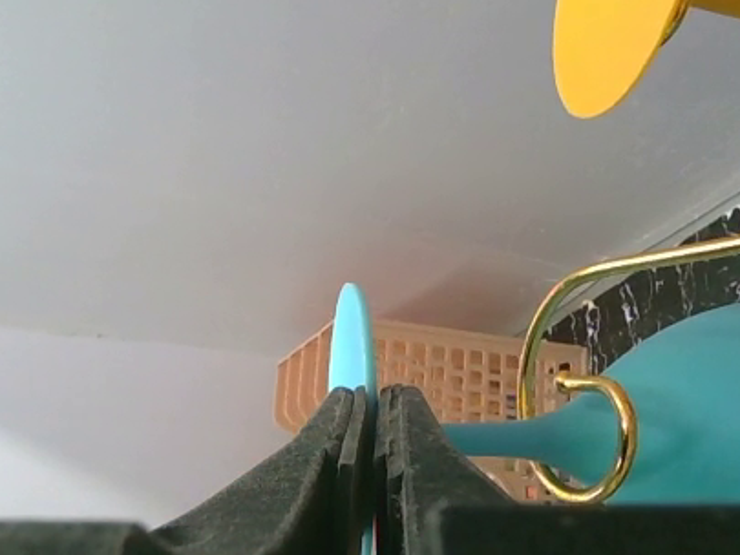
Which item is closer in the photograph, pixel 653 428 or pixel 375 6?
pixel 653 428

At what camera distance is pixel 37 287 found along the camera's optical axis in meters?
0.869

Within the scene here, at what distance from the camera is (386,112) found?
0.565 meters

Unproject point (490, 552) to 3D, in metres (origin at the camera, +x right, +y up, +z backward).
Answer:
(0.006, -0.014, -0.036)

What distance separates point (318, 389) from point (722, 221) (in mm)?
454

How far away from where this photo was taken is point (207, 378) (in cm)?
101.8

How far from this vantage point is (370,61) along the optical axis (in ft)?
1.692

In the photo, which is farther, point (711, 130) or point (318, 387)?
point (318, 387)

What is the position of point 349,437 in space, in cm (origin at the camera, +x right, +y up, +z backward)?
(-0.3, -2.6, -11.7)

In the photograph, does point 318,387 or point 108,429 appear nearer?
point 318,387

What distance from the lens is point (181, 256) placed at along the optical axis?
2.595 feet

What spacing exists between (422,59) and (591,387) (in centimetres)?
37.7

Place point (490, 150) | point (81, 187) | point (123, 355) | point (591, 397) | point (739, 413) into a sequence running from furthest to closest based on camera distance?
1. point (123, 355)
2. point (81, 187)
3. point (490, 150)
4. point (591, 397)
5. point (739, 413)

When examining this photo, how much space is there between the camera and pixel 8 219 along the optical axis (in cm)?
73.1

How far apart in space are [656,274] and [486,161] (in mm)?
203

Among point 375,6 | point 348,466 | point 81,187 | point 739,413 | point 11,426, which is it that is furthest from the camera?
point 11,426

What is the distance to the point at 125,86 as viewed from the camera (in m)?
0.552

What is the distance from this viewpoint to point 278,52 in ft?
1.687

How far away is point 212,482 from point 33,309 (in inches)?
12.64

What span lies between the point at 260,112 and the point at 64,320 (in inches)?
20.87

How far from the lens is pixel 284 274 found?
2.683 feet

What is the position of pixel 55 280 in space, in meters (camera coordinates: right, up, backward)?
(-0.363, -0.004, -0.852)

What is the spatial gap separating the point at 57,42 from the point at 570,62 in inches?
16.52
